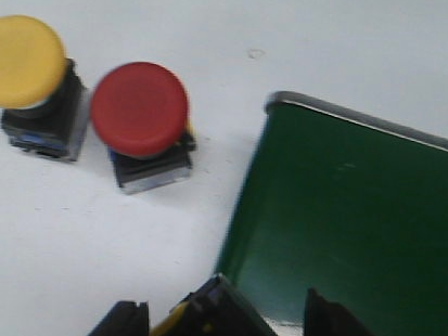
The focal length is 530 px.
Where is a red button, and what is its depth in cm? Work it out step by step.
Position in the image: (140, 104)
Endpoints: (97, 130), (183, 87)
Size in the image = √((183 − 97)² + (130 − 87)²) = 96 px
Physical size ≈ 3.7 cm
Distance from the camera = focal length × physical size / size in the image = 530 × 3.7 / 96 = 20.4 cm
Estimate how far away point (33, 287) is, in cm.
26.2
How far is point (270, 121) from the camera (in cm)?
21.9
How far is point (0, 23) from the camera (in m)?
0.209
